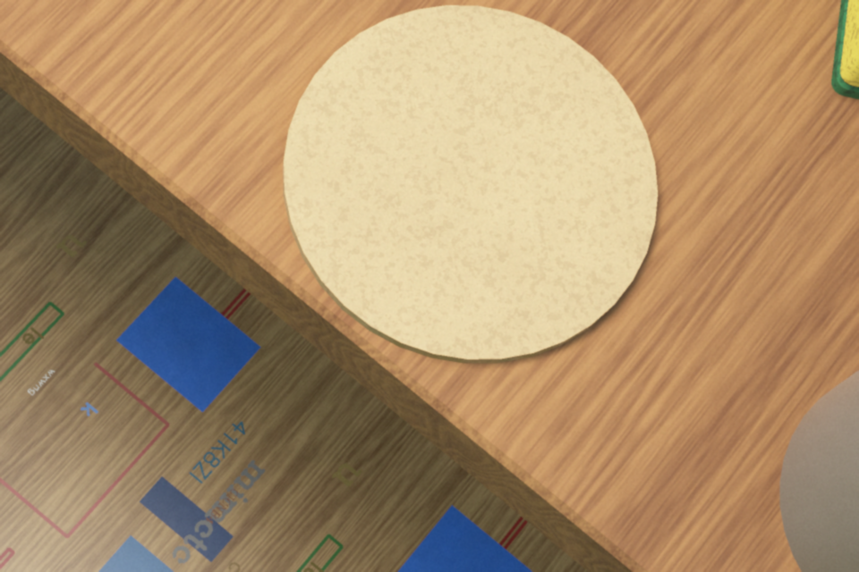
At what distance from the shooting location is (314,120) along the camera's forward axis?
1.510ft

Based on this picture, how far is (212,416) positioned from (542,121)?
733 mm

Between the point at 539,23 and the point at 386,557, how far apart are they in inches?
28.57

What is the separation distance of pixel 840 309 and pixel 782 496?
0.175 feet

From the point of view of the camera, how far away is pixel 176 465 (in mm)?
1158

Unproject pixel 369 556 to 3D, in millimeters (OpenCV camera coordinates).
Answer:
(-38, 172, 1158)

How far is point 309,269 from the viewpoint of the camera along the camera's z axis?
452 millimetres

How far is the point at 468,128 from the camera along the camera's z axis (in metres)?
0.466

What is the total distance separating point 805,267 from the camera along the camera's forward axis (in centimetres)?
47.2

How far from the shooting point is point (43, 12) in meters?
0.463

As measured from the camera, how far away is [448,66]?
47.0 cm

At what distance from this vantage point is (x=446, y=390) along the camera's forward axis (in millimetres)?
448

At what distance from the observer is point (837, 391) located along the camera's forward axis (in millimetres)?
441

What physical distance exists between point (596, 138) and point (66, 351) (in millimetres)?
757

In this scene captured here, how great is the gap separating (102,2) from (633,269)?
0.498 feet

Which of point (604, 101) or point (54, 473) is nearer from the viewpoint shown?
point (604, 101)

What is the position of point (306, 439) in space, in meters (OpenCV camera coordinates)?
(-0.079, 0.099, 1.175)

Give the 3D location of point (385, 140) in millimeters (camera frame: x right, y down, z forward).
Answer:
(-11, -37, 461)

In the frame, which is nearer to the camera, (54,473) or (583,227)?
(583,227)

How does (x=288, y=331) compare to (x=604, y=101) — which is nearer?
(x=604, y=101)

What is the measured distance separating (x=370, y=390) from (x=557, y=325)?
0.054 meters
